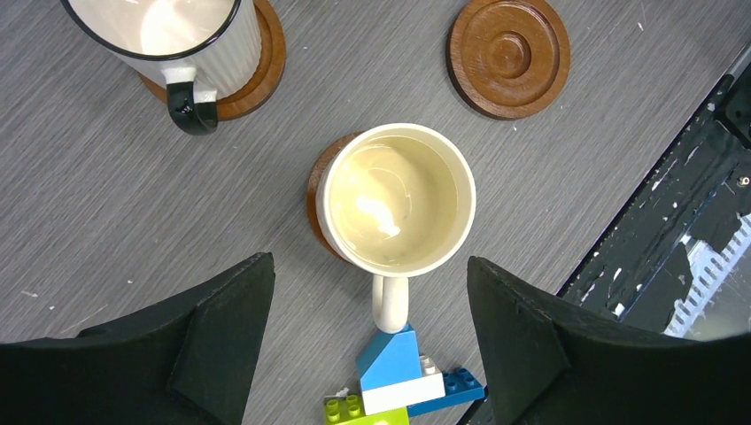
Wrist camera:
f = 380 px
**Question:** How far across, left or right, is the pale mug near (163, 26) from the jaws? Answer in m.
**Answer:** Best guess: 0.146 m to the left.

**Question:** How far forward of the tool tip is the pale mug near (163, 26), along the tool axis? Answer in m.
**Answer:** Close to 0.190 m.

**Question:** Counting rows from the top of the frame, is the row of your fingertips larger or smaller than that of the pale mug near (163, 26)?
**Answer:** The row number is larger for the fingertips.

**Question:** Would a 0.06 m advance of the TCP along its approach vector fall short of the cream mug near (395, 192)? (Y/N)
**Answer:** Y

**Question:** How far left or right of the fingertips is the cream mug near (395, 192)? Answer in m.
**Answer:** Estimate: 0.019 m to the right.

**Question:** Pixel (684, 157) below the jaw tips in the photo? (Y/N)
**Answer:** N.

